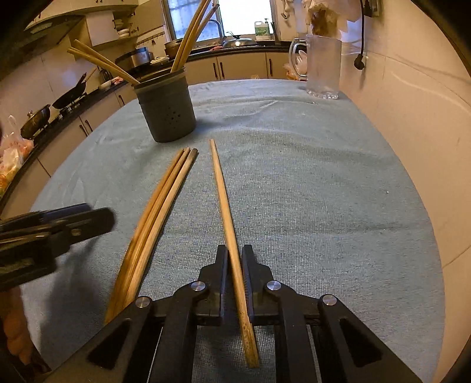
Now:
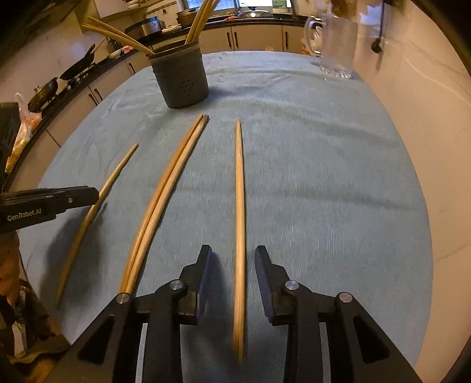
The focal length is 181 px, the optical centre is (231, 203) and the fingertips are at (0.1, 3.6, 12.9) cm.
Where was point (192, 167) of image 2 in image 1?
[180, 207]
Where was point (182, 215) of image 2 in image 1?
[172, 261]
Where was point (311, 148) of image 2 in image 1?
[306, 177]
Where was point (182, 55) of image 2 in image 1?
[167, 84]
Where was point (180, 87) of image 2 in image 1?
[166, 119]
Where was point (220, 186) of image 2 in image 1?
[212, 228]
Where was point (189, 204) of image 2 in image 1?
[179, 250]
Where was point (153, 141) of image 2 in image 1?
[139, 178]
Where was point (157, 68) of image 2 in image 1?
[142, 98]
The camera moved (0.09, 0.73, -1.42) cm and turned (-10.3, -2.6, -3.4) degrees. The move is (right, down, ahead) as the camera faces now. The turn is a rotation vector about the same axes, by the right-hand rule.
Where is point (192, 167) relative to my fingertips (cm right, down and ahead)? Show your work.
Match in image 1: (180, 207)
Lens distortion: small
Without the rotation = (180, 207) rotated by (10.3, 2.6, 3.4) degrees = (189, 172)
Shift in y = 172 - 167 = 5 px, too small to triangulate
Depth by eye: about 17.7 cm
Right of the camera: about -4.0 cm
Down from the camera: about -3.6 cm
From the fingertips = (right, down, depth) - fingertips = (-4.0, -3.6, 17.7) - (0.1, 3.6, 12.9) = (-4.1, -7.2, 4.8) cm
Would closing now pinch that exact spot? no
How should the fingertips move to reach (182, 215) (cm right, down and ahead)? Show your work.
Match in image 1: (172, 261)
Lens distortion: small
Without the rotation = (172, 261) rotated by (10.3, 2.6, 3.4) degrees = (181, 223)
Shift in y = 223 - 215 = 8 px, too small to triangulate
Depth by eye: about 15.2 cm
Right of the camera: about -4.3 cm
Down from the camera: about 1.0 cm
From the fingertips = (right, down, depth) - fingertips = (-4.3, 1.0, 15.2) - (0.1, 3.6, 12.9) = (-4.4, -2.6, 2.3) cm
Would closing now pinch that exact spot? no
